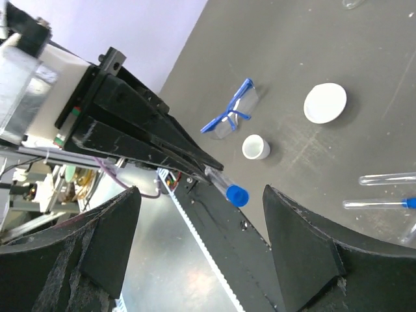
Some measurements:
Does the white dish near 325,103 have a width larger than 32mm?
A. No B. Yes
B. Yes
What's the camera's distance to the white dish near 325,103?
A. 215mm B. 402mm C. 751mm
B. 402mm
